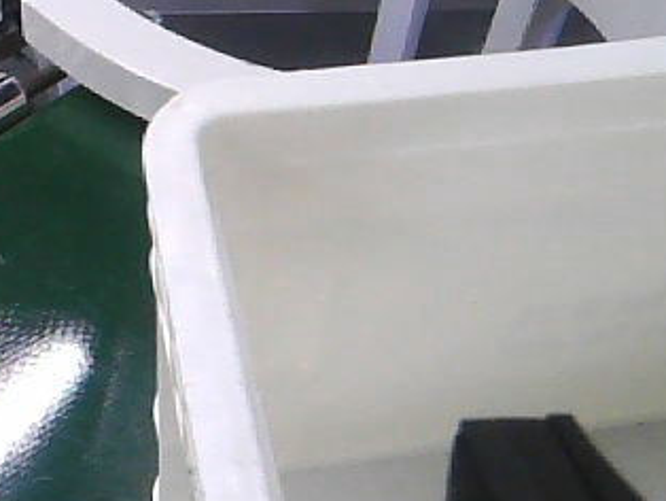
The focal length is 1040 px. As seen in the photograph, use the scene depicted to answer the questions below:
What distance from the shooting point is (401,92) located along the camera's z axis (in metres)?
0.296

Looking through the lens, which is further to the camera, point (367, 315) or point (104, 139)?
point (104, 139)

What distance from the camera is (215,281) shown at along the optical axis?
25.1 cm

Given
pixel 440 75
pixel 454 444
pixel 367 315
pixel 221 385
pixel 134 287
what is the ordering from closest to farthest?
pixel 454 444, pixel 221 385, pixel 440 75, pixel 367 315, pixel 134 287

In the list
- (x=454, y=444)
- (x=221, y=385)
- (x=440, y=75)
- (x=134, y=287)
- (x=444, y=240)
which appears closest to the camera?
(x=454, y=444)

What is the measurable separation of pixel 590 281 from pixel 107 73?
0.296 m

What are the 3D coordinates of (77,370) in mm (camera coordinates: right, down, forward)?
(-120, 57, 483)

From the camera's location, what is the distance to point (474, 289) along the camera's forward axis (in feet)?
1.229

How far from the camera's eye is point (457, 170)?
32.3 centimetres

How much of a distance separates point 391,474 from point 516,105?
0.690 ft

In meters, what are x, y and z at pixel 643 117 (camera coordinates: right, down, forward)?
(0.091, -0.039, 0.325)

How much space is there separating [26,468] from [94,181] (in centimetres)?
16.9

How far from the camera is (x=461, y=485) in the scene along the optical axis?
10.9cm

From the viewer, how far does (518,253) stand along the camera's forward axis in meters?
0.364

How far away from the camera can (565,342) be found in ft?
1.382

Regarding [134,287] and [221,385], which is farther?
[134,287]

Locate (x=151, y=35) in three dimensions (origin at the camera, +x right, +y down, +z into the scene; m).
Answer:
(-0.098, -0.117, 0.562)

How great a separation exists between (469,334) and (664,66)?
0.127 meters

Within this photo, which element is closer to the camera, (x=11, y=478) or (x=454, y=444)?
(x=454, y=444)

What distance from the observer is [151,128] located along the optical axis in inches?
10.92

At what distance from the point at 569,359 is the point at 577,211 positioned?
97 mm

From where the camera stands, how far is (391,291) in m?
0.364

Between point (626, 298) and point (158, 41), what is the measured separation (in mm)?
287
